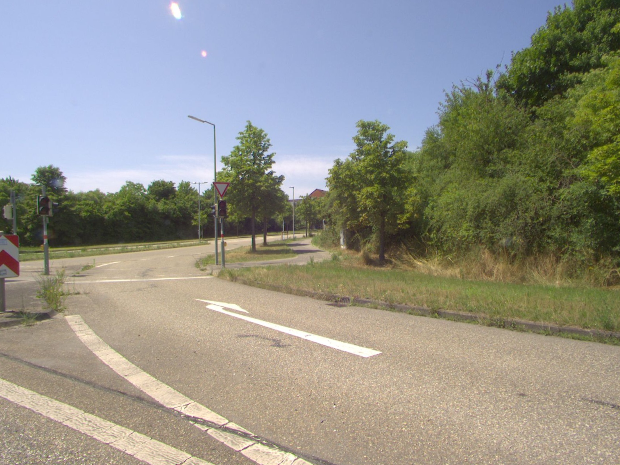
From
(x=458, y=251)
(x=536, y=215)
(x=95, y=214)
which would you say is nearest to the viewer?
(x=536, y=215)

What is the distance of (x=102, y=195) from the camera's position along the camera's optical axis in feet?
203

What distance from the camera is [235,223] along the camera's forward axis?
241 ft

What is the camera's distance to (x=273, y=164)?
28.7m

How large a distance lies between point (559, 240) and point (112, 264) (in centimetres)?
2074

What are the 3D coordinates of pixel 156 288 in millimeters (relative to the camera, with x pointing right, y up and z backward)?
(-4608, -1621, -11275)

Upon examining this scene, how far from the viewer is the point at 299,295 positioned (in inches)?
393

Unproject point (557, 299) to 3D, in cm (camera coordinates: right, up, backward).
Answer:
(507, -133, -804)

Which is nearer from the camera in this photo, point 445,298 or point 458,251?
point 445,298

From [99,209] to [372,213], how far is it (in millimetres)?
53868

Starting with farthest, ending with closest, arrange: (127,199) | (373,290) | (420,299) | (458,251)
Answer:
(127,199) > (458,251) > (373,290) > (420,299)

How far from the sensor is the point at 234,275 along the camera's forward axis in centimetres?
1353

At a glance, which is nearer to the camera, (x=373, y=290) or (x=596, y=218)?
(x=373, y=290)

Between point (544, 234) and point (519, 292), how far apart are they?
629cm

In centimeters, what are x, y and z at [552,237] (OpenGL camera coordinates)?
(761, -16, -1235)

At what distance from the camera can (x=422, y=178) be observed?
2188 centimetres

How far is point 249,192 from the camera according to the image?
87.0 feet

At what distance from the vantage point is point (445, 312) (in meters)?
7.22

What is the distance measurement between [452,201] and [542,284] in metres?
4.44

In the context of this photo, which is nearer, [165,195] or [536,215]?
[536,215]

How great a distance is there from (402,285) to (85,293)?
28.1ft

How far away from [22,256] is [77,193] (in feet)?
196

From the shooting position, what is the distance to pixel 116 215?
197ft
